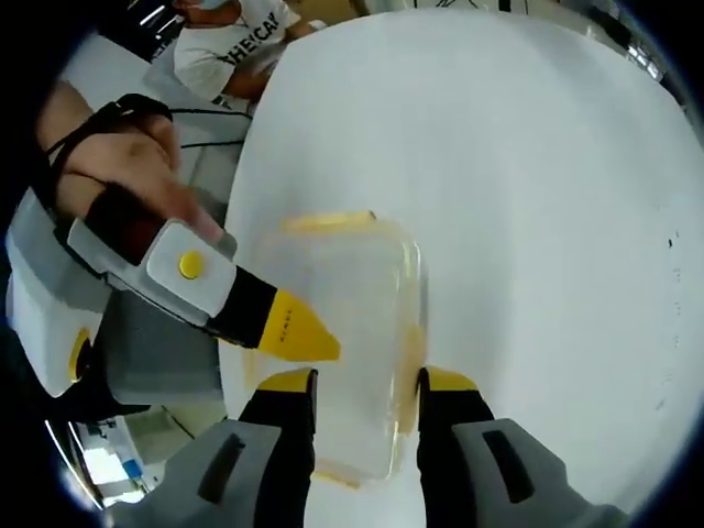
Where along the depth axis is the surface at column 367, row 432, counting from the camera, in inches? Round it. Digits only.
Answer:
7
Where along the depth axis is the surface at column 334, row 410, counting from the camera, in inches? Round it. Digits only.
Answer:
8
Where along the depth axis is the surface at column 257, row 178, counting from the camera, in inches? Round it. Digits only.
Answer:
10
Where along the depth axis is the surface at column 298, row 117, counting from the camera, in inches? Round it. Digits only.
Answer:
10
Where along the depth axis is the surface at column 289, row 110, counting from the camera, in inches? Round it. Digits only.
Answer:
10
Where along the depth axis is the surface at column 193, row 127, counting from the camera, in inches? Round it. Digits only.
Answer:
9
